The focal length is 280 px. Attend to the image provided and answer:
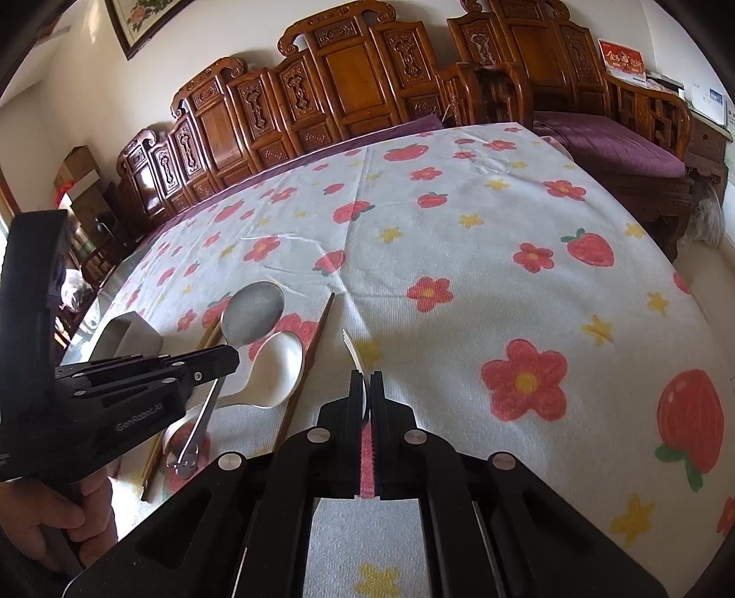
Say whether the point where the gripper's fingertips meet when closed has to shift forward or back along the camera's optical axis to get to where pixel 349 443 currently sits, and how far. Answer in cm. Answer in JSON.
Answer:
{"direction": "back", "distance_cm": 5.0}

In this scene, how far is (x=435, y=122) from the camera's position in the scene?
32.98 inches

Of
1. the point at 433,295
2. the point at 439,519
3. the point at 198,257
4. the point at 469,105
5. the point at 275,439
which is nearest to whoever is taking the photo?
the point at 439,519

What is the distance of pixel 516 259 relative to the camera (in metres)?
0.20

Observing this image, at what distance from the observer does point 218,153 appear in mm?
1135

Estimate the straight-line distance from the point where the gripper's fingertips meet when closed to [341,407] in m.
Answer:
0.04

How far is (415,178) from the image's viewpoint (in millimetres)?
349

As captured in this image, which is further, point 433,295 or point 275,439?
point 433,295

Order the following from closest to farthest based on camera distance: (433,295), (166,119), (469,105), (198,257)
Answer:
1. (433,295)
2. (198,257)
3. (469,105)
4. (166,119)

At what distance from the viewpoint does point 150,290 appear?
1.414 feet

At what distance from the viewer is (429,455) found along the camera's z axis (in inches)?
2.75

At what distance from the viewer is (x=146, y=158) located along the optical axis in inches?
45.43

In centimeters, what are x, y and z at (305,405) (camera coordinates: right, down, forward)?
(-4.1, 6.4, 18.2)

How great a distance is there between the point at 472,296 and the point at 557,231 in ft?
0.38

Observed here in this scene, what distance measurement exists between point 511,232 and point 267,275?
0.26m

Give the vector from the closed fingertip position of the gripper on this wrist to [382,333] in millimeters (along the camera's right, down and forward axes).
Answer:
(11, -20, 72)

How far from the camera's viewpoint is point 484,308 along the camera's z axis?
18.6 cm

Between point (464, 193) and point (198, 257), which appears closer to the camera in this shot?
point (464, 193)

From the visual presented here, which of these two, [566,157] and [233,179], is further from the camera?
[233,179]

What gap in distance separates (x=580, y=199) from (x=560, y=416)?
0.24 metres

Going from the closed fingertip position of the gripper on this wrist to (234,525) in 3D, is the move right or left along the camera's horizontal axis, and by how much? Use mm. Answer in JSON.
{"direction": "left", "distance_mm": 33}

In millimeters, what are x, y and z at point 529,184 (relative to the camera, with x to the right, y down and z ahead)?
(192, -148, 268)

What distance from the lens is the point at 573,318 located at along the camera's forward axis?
0.510ft

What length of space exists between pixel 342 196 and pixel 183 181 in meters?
1.44

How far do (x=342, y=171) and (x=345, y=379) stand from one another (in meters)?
0.39

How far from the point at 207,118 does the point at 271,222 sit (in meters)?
1.23

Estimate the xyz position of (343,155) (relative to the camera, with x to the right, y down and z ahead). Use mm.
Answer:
(-45, -315, 515)
